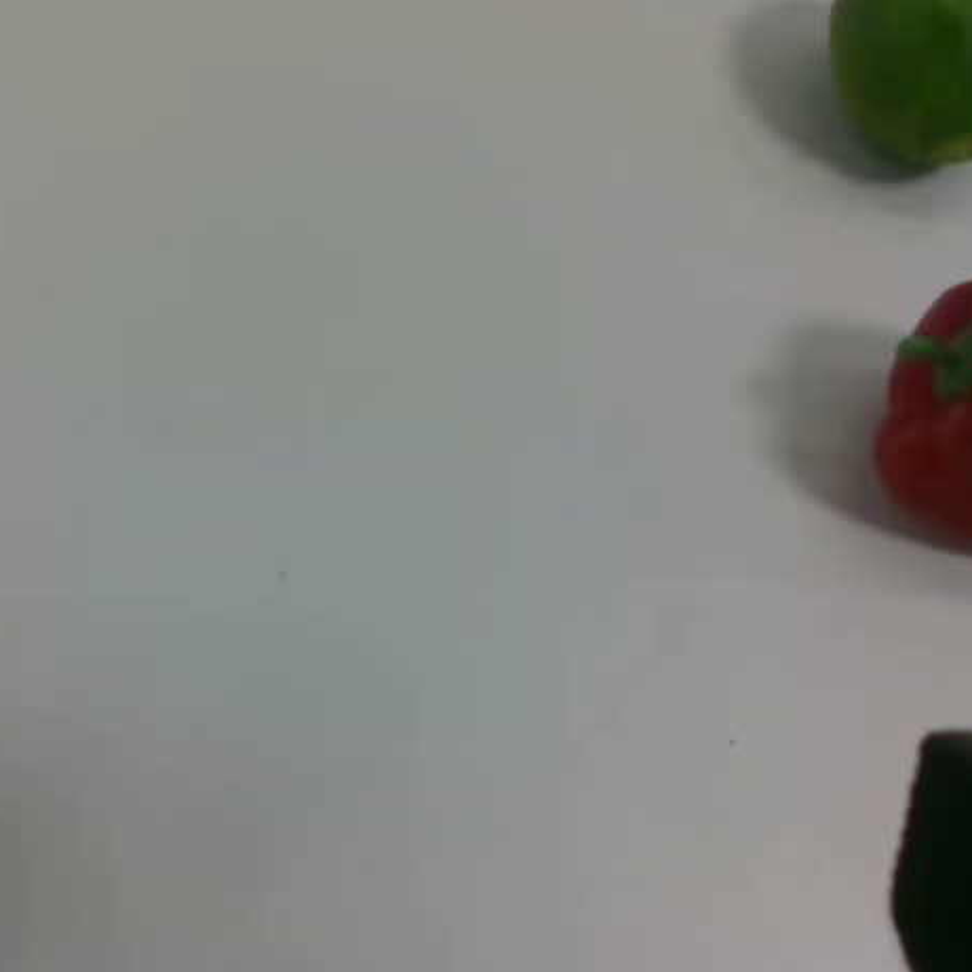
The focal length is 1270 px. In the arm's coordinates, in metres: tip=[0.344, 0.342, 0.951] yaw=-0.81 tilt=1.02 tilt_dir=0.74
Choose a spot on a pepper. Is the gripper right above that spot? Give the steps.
Pepper: pixel (947, 414)
Where the gripper would land: below the image
Gap right in the image: about 0.181 m
Gap up in the image: about 0.187 m
Image right, in the arm's axes = (cos(yaw), sin(yaw)) = (cos(-0.81), sin(-0.81)) = (0.689, -0.724)
Image up, in the arm's axes = (-sin(yaw), cos(yaw)) = (0.724, 0.689)
Move = gap right * image right + gap up * image up = 0.181 * (0.689, -0.724) + 0.187 * (0.724, 0.689) = (0.260, -0.002) m
Goal = tip + move = (0.344, 0.342) + (0.260, -0.002) = (0.604, 0.340) m
Length of the move = sqrt(0.260^2 + (-0.002)^2) = 0.260 m
Lined up (within 0.02 m)? 0.260 >= 0.02, so no
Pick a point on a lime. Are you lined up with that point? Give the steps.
Lime: pixel (916, 70)
Where the gripper would land: below the image
Gap right in the image: about 0.195 m
Gap up in the image: about 0.312 m
Image right, in the arm's axes = (cos(yaw), sin(yaw)) = (cos(-0.81), sin(-0.81)) = (0.689, -0.724)
Image up, in the arm's axes = (-sin(yaw), cos(yaw)) = (0.724, 0.689)
Move = gap right * image right + gap up * image up = 0.195 * (0.689, -0.724) + 0.312 * (0.724, 0.689) = (0.360, 0.074) m
Goal = tip + move = (0.344, 0.342) + (0.360, 0.074) = (0.704, 0.416) m
Length of the move = sqrt(0.360^2 + 0.074^2) = 0.368 m
Lined up (within 0.02 m)? 0.368 >= 0.02, so no
